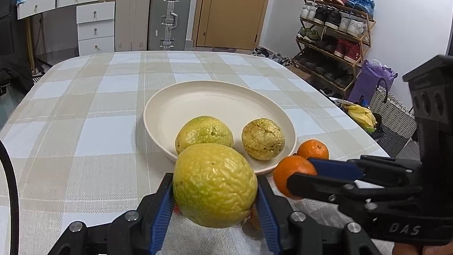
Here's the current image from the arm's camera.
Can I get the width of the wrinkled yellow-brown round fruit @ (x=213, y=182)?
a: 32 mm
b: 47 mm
b
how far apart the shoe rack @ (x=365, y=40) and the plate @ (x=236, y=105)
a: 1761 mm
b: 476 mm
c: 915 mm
a
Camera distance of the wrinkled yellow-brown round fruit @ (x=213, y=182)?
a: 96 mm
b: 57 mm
a
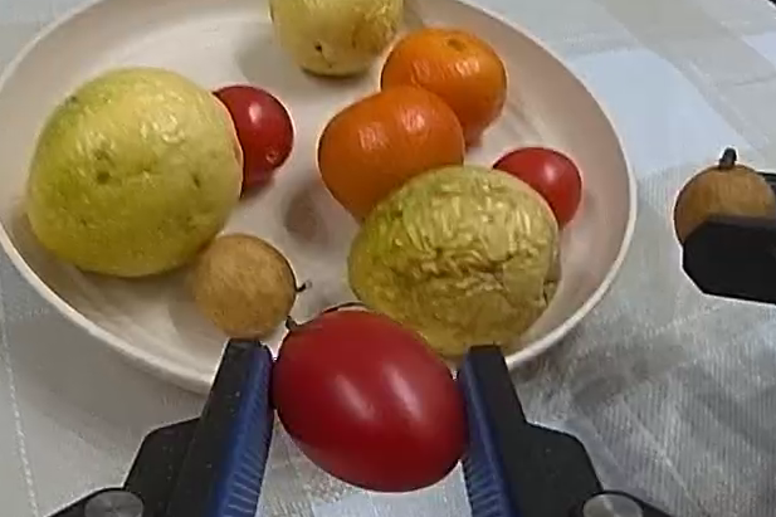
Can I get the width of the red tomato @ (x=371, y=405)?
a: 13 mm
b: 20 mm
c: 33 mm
c
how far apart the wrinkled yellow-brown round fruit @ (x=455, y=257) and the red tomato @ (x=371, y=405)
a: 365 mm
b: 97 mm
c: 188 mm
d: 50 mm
b
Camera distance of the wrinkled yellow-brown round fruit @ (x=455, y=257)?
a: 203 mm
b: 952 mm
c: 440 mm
a
